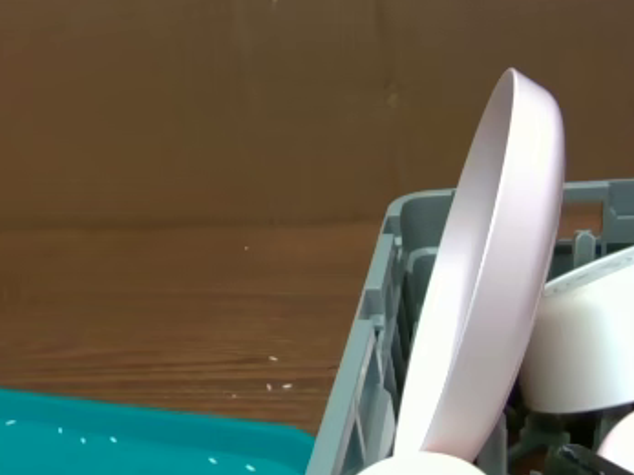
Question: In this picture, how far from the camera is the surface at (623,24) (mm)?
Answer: Roughly 507mm.

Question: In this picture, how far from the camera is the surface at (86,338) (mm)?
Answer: Roughly 501mm.

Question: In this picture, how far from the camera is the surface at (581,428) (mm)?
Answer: Roughly 292mm.

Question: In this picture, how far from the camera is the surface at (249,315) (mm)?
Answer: Roughly 499mm.

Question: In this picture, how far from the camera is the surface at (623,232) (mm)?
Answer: Roughly 390mm.

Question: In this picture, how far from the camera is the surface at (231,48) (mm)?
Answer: Roughly 605mm.

